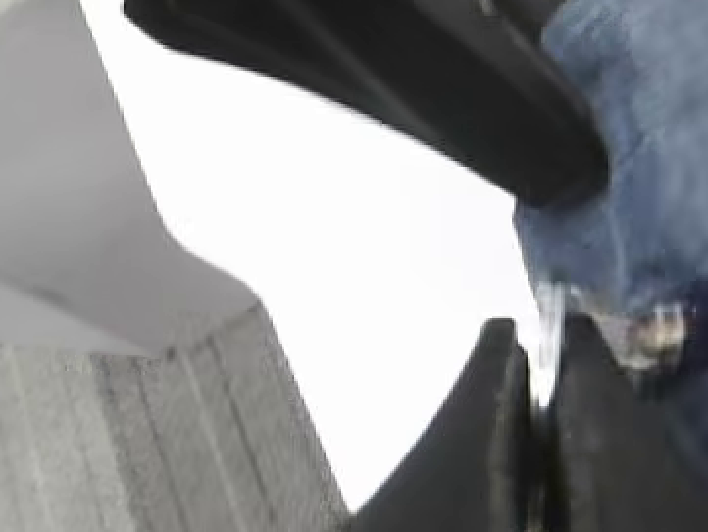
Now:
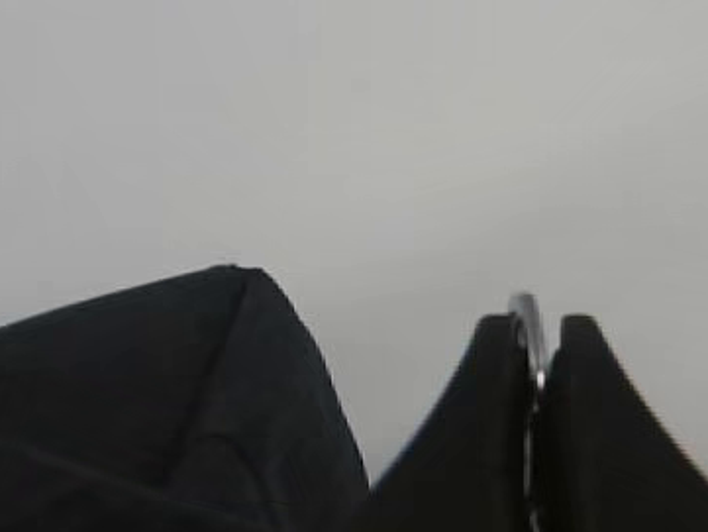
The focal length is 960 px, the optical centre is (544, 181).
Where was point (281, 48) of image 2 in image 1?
out of view
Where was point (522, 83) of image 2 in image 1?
out of view
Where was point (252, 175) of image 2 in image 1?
out of view
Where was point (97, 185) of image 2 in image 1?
out of view
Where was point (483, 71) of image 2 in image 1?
out of view
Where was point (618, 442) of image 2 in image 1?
on the gripper
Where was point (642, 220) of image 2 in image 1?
out of view
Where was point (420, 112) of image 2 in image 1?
out of view
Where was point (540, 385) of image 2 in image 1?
on the gripper
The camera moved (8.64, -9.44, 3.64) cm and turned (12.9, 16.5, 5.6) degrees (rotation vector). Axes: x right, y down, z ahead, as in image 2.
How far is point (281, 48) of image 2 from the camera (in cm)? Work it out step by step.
In image 1: out of view, so can't triangulate
Depth by eye ≈ 46.5 cm
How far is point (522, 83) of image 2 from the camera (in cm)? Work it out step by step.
In image 1: out of view, so can't triangulate
Depth by eye ≈ 43.8 cm
